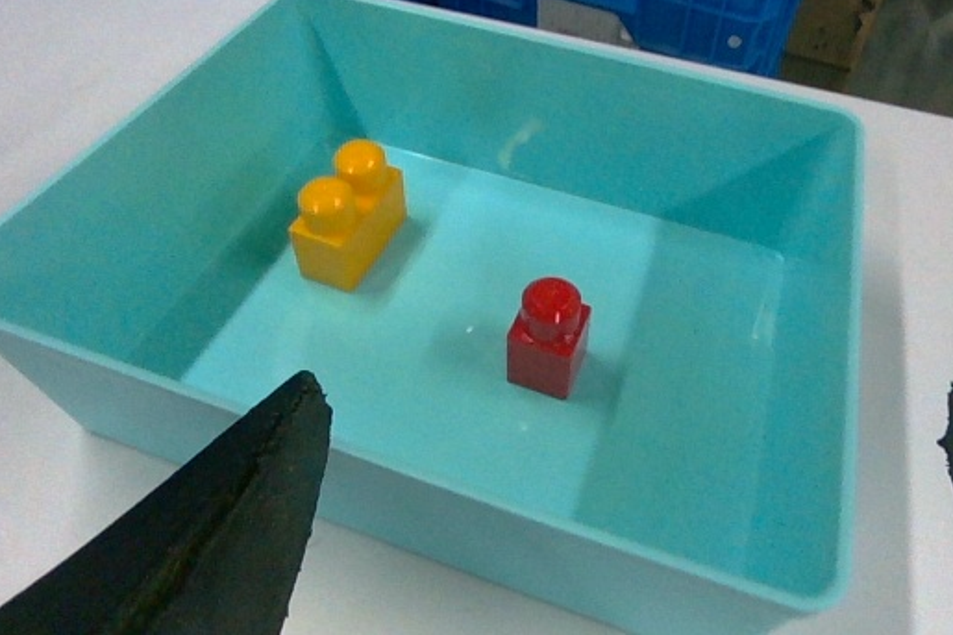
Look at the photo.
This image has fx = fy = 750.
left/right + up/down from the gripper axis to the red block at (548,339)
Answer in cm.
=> Move the gripper 2 centimeters to the left and 14 centimeters down.
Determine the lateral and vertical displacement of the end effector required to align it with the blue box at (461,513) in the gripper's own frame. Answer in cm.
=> Aligning the claw with the blue box at (461,513) in gripper coordinates takes 4 centimeters to the left and 13 centimeters down.
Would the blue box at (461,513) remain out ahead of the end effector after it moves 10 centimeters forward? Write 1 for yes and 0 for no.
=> 0
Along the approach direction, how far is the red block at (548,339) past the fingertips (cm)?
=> 18 centimeters ahead.
